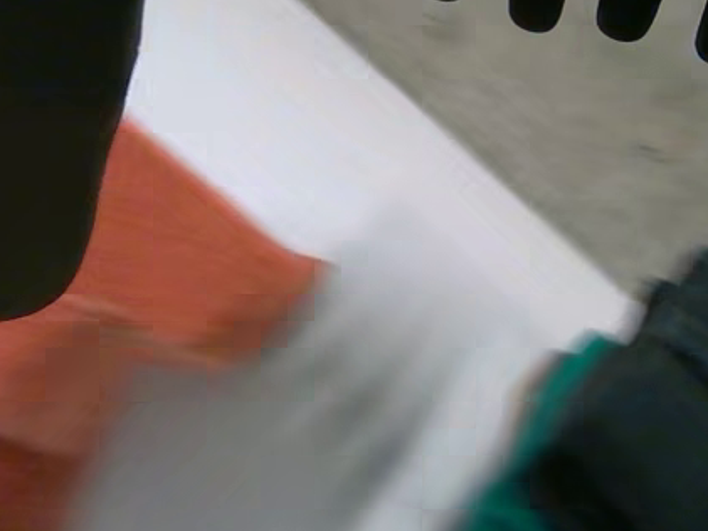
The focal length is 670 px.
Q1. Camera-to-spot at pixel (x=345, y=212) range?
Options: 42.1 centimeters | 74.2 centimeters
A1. 42.1 centimeters

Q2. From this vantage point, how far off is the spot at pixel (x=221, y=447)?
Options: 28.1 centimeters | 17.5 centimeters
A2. 28.1 centimeters

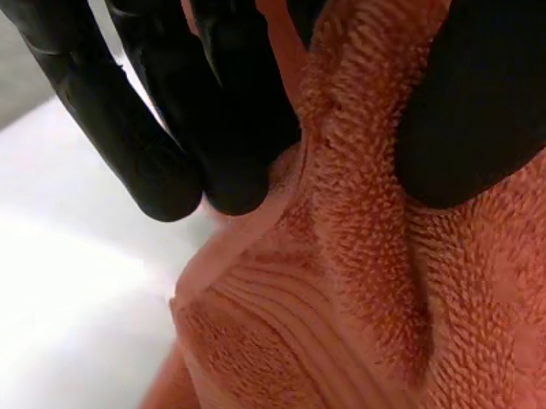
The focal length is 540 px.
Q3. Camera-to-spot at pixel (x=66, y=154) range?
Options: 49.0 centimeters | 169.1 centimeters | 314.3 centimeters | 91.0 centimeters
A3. 49.0 centimeters

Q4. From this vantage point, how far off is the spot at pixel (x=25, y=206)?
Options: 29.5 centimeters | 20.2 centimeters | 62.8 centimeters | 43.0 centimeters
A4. 43.0 centimeters

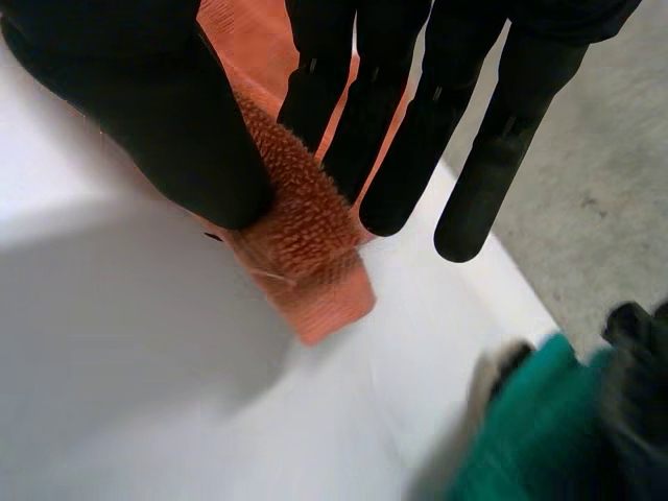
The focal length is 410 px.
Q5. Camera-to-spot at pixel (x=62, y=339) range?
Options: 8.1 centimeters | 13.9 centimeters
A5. 13.9 centimeters

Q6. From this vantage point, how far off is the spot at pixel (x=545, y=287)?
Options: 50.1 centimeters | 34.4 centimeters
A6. 50.1 centimeters

